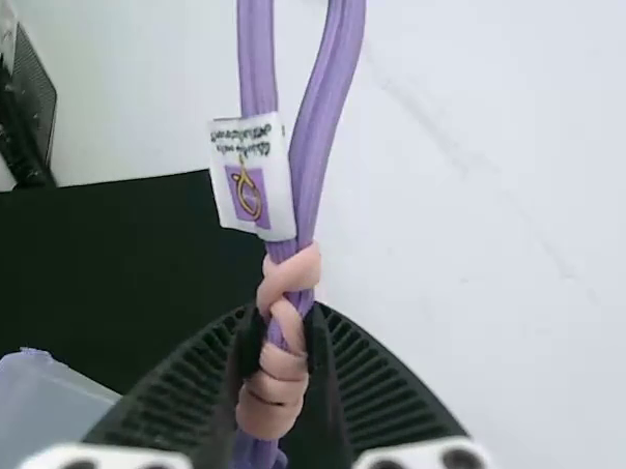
Operator: Range to the surface at <501, 171>? I need it in inches.
Robot: roughly 13.3 inches
Operator: How far back from the lens is the surface at <420, 12>? I need it in inches.
Robot: roughly 14.6 inches
Operator: please estimate depth for the surface at <138, 358>
I need it in inches.
Robot: roughly 14.2 inches
